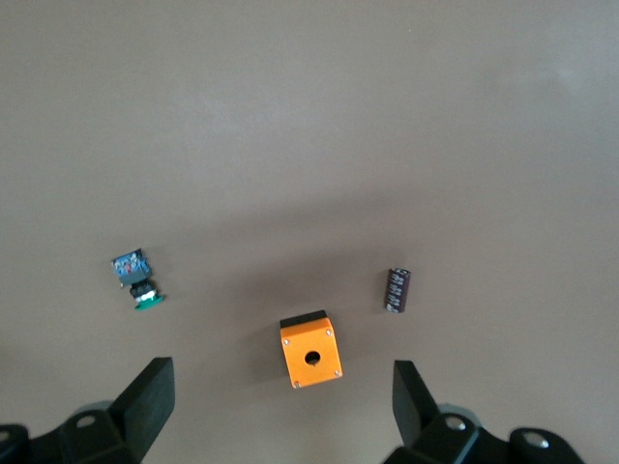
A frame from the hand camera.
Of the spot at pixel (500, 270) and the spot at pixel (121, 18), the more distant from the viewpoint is the spot at pixel (500, 270).
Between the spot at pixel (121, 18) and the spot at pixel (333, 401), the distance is 620mm.
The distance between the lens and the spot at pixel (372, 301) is 578mm.
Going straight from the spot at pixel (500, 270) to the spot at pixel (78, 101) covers 653mm.
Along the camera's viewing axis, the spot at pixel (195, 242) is 524mm out.
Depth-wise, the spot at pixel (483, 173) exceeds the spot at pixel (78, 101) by 91mm.
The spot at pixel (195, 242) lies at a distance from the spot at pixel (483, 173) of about 435mm.
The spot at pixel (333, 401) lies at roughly 603mm from the camera.
